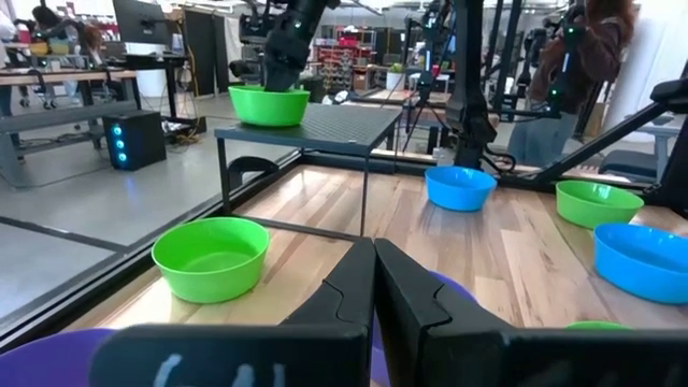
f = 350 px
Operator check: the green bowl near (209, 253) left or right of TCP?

left

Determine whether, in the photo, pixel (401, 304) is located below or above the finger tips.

below

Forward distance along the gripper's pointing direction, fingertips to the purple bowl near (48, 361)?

about 8.9cm

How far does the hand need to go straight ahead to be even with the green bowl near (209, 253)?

about 27.4cm

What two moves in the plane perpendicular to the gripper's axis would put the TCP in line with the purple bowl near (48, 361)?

left: 21.8cm / down: 13.5cm

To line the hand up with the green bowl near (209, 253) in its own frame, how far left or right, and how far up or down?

left: 17.7cm / down: 15.2cm

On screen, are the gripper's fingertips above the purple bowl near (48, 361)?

yes

